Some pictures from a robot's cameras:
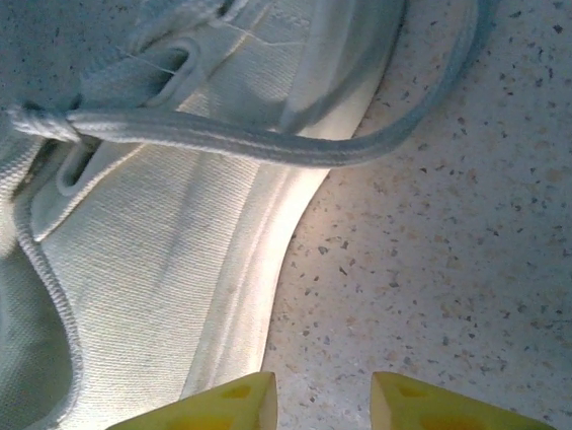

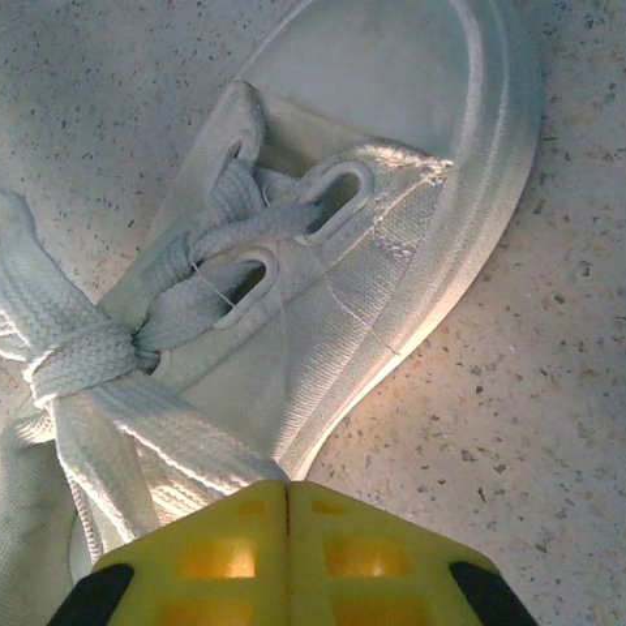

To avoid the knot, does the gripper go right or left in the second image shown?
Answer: Right.
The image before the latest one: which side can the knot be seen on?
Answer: Left.
